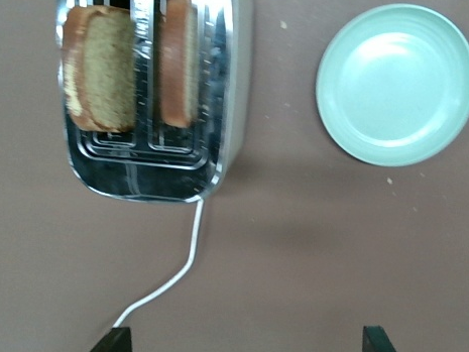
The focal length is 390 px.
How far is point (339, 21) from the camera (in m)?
0.492
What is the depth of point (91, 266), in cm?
60.3
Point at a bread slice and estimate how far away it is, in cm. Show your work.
Pixel: (99, 31)
Edges: (98, 6), (98, 130)
Apparent size = 130 - 6 = 124 px
Real size ≈ 9.9 cm
Distance from the camera = focal length · real size / apparent size = 390 · 9.9 / 124 = 31.1 cm
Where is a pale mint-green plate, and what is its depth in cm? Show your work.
Pixel: (396, 76)
Edges: (397, 4), (397, 165)
Apparent size = 165 - 4 = 161 px
Real size ≈ 20.0 cm
Distance from the camera = focal length · real size / apparent size = 390 · 20.0 / 161 = 48.4 cm
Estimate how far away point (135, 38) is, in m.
0.334
